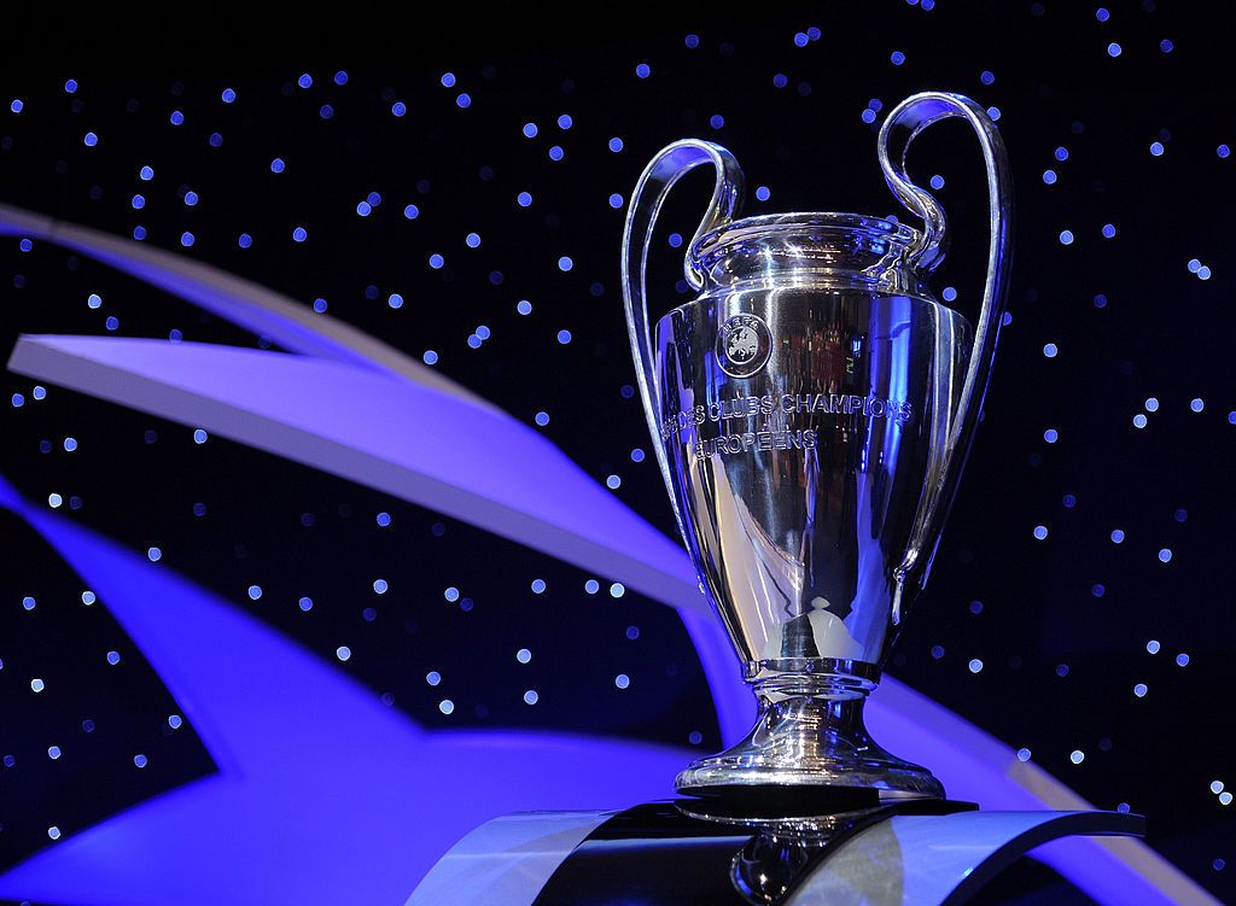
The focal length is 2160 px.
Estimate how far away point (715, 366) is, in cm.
224.7
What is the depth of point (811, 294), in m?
2.208
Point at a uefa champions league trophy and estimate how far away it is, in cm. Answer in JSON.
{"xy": [816, 443], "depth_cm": 220.8}
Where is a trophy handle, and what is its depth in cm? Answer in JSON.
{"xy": [989, 314], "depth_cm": 224.0}
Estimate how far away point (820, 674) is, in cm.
225.1
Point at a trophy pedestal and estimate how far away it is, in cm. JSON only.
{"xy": [748, 854], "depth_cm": 203.2}
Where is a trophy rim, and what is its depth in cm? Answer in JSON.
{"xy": [806, 223], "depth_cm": 228.2}
